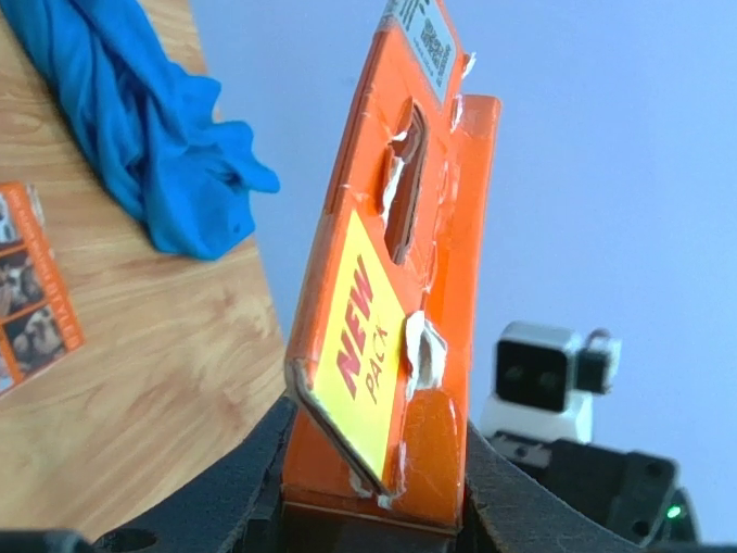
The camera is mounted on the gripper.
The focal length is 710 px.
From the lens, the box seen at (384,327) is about 10 cm away.
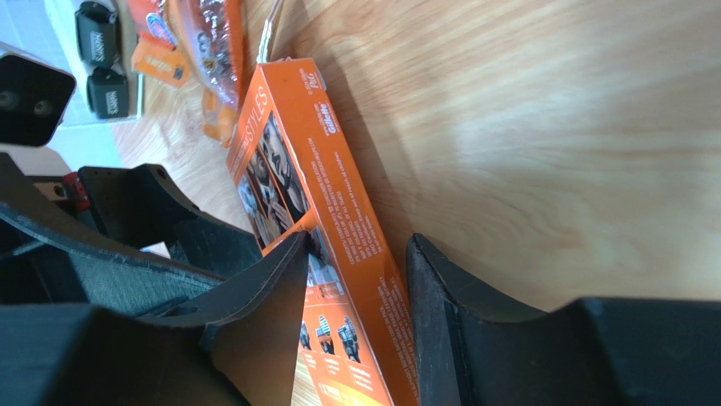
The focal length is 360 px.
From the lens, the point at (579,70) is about 9 cm away.
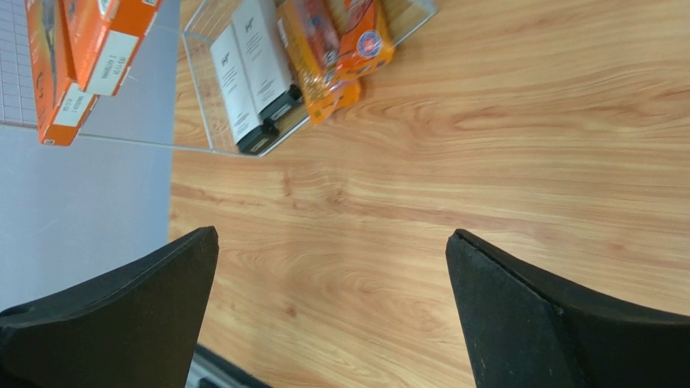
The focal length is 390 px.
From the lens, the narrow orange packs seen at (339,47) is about 45 cm away.
